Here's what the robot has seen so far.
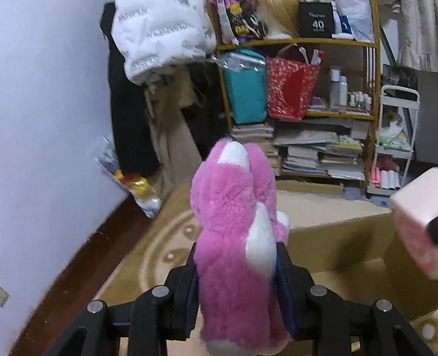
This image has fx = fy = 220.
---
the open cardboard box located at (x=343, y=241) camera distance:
25.1 cm
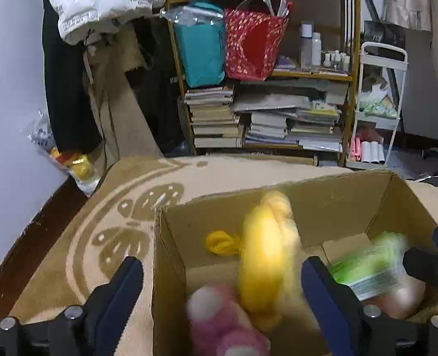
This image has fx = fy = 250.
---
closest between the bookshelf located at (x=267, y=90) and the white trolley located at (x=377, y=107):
the white trolley
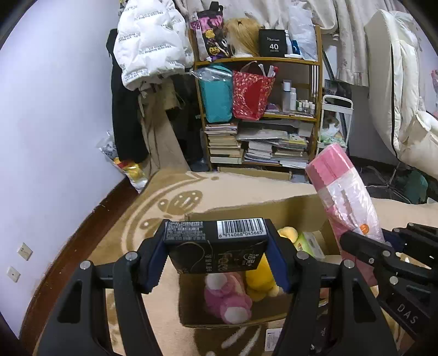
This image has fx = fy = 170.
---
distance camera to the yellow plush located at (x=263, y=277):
18.2 cm
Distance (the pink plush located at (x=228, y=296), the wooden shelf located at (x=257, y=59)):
91.4 cm
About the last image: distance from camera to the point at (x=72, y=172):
73.3 cm
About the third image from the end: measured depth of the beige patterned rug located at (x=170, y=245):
43.5 cm
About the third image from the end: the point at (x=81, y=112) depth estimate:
90.5 cm
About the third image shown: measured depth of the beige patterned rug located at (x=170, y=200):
42.8 cm
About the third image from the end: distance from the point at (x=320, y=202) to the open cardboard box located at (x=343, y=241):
83.8 cm
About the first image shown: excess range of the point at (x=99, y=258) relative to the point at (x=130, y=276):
65.7 cm
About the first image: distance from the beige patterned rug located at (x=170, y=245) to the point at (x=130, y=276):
10.8 cm
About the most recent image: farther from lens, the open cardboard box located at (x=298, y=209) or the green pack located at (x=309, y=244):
the open cardboard box
